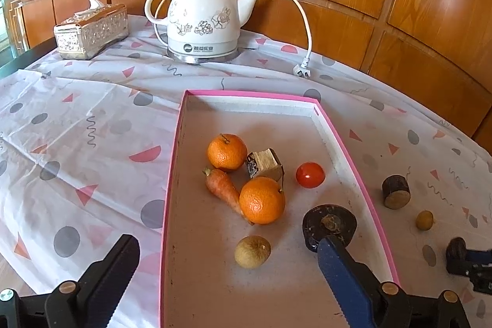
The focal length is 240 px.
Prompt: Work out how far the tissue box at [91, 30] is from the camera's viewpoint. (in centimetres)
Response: 41.7

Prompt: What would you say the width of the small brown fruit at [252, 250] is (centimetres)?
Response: 2.8

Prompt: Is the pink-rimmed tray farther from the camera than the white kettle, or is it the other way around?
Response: white kettle

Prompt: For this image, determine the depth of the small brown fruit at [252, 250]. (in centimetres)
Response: 17.2

